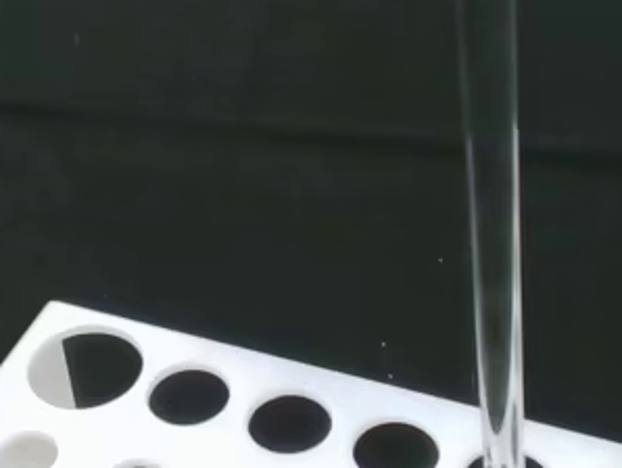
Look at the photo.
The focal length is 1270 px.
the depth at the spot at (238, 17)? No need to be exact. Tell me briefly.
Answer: 66 centimeters from the camera.
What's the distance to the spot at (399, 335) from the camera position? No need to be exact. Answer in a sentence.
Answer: The depth is 48 centimeters.
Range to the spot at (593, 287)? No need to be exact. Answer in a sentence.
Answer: The depth is 50 centimeters.
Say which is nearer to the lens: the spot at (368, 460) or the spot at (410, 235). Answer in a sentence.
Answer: It looks like the spot at (368, 460) is nearer.
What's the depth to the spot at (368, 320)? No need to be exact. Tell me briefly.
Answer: 49 centimeters or so.
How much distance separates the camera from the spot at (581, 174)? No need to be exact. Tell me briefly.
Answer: Somewhere near 55 centimeters.
